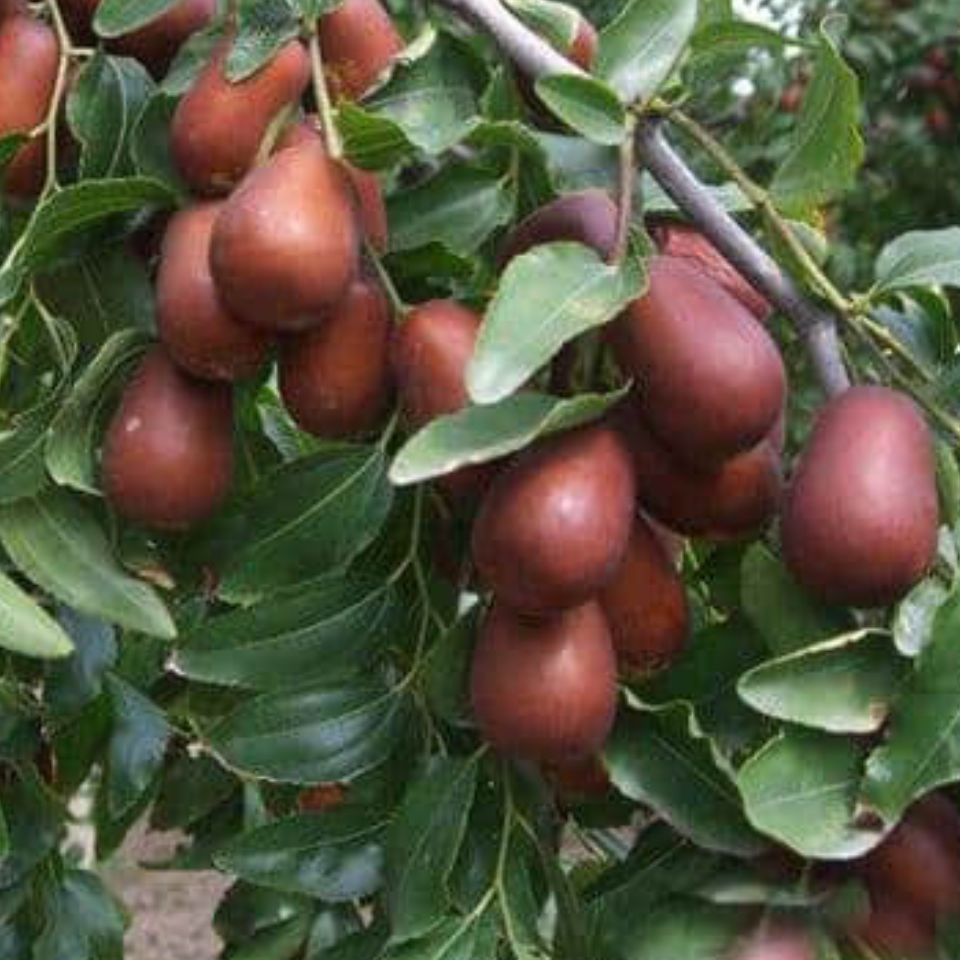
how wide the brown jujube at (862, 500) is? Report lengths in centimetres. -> 2.4 cm
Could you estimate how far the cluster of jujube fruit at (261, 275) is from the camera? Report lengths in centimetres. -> 48.2 cm
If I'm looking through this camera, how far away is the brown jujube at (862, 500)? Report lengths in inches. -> 18.3 in
